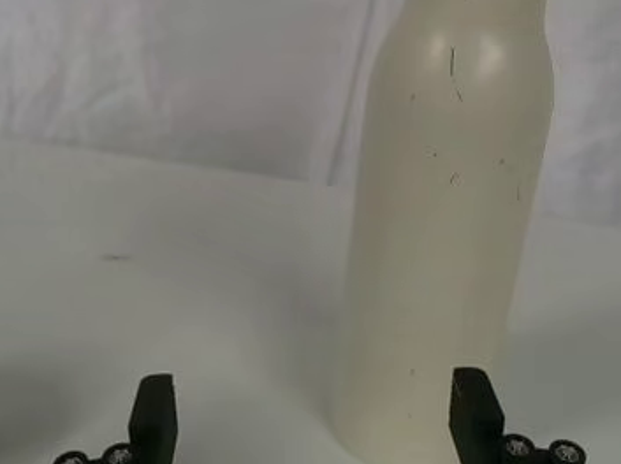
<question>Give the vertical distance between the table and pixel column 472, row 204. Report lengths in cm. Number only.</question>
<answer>13.0</answer>
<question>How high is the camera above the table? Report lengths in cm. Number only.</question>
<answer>22.4</answer>
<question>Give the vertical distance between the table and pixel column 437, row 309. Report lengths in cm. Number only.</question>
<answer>8.7</answer>
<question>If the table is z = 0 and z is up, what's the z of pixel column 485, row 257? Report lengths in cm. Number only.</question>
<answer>10.9</answer>
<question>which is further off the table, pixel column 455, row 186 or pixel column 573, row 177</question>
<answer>pixel column 455, row 186</answer>
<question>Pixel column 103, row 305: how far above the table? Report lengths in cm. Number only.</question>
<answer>0.0</answer>
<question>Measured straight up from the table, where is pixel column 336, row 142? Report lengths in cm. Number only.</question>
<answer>2.4</answer>
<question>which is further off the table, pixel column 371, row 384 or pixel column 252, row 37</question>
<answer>pixel column 252, row 37</answer>
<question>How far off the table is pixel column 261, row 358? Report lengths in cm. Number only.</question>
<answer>0.0</answer>
